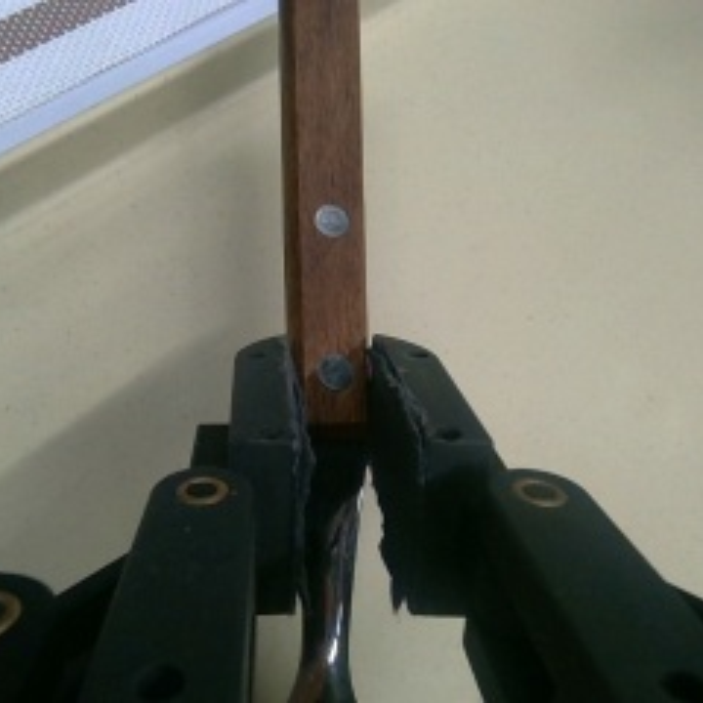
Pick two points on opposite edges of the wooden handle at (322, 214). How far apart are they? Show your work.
Physical size ≈ 1.2 cm
Edges: (284, 215), (360, 214)
Apparent size = √((360 − 284)² + (215 − 214)²) = 76 px
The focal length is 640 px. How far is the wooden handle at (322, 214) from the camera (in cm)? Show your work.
Distance = focal length × physical size / apparent size = 640 × 1.2 / 76 = 10.1 cm
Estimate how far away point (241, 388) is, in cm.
8.9
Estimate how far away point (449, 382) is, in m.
0.090
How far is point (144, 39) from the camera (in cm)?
16.5
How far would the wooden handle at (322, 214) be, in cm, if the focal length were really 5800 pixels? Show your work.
Distance = focal length × physical size / apparent size = 5800 × 1.2 / 76 = 91.6 cm
